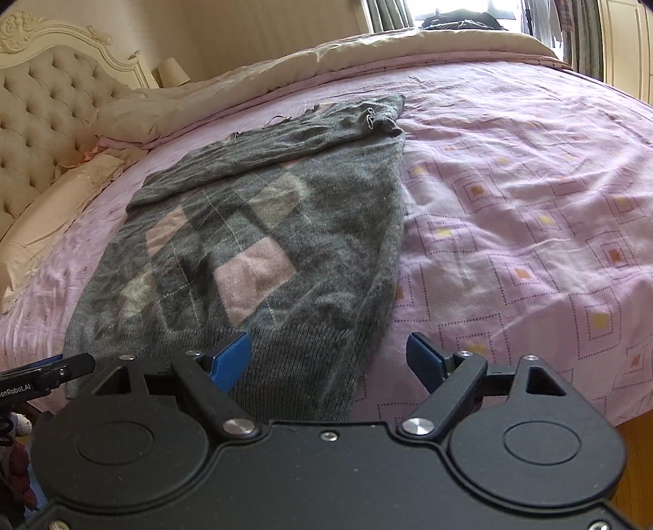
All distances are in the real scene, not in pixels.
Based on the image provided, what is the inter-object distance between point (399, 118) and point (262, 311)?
31.6 cm

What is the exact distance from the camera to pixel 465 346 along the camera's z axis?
0.477 feet

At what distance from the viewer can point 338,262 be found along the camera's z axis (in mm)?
204

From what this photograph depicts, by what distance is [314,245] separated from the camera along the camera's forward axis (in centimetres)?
22.3

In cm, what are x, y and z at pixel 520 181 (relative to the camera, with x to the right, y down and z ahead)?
(15.2, -6.8, 20.3)

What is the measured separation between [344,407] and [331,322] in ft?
0.171

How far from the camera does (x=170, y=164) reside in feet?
1.773

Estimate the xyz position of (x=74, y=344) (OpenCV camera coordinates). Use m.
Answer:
(-0.256, 0.078, 0.216)

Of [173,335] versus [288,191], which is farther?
[288,191]

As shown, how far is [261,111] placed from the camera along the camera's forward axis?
67.0 cm

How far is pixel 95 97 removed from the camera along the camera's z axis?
0.976m

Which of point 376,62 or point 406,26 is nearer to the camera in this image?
point 376,62

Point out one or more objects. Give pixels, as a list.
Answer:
- tufted headboard (41, 122)

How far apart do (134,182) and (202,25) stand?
2.363 metres

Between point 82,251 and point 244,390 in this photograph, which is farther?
point 82,251

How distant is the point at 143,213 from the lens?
1.212 ft

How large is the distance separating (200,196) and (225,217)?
0.086 m

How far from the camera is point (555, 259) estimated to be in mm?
150
